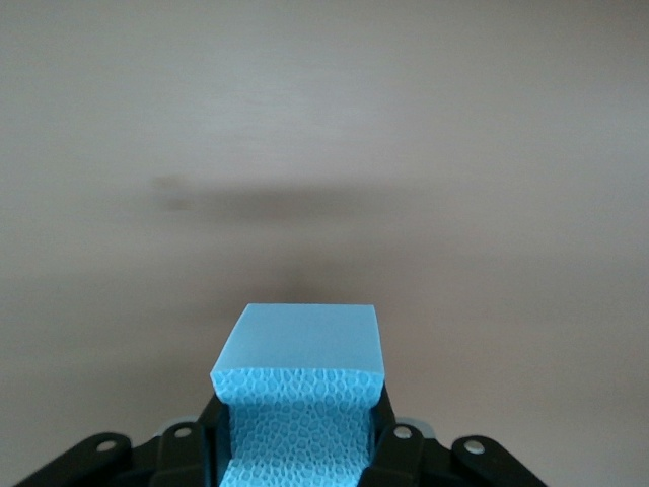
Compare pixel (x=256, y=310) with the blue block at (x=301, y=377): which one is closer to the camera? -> blue block at (x=301, y=377)
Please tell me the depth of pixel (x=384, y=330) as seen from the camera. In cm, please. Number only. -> 37.0
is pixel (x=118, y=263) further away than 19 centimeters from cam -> Yes.
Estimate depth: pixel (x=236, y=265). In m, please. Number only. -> 0.340
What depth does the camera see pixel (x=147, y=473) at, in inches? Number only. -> 4.1
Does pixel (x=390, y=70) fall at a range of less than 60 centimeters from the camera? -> Yes.
